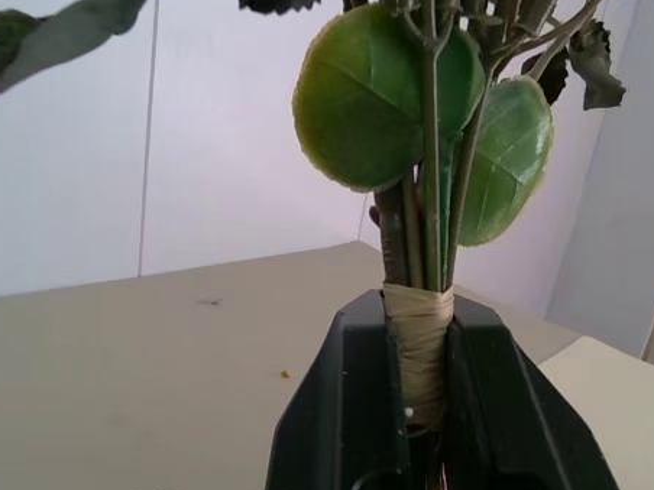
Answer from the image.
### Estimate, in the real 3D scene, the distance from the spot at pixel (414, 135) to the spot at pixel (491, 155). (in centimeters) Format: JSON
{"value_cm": 1.4}

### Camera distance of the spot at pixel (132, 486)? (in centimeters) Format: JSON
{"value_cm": 36.1}

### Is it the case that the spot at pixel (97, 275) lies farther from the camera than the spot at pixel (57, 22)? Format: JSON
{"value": true}

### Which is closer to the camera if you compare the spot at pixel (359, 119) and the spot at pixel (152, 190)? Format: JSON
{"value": "spot at pixel (359, 119)"}

